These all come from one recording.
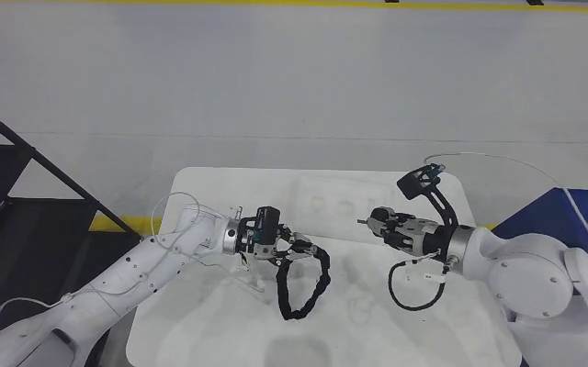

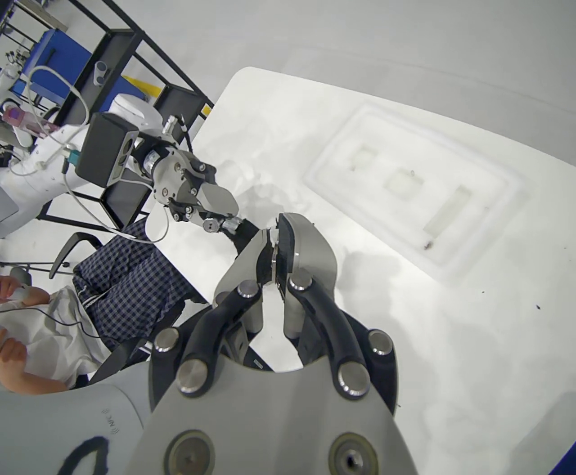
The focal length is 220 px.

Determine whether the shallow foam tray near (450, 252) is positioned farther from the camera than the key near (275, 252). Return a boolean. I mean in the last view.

True

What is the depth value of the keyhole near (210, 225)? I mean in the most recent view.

Approx. 271 mm

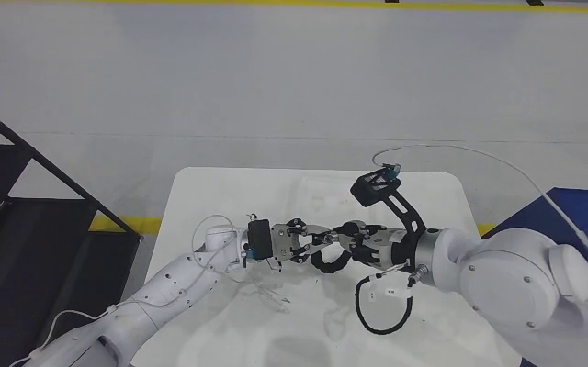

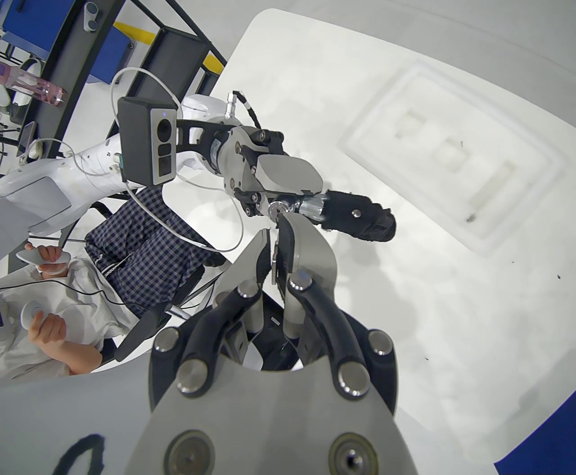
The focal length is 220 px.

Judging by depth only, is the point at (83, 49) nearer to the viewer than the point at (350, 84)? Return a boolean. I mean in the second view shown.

False

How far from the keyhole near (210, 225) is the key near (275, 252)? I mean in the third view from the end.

Approx. 173 mm

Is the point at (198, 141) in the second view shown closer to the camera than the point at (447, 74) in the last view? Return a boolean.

False

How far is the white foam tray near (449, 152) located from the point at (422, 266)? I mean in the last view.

Approx. 215 mm

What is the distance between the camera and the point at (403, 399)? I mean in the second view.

Approx. 339 mm

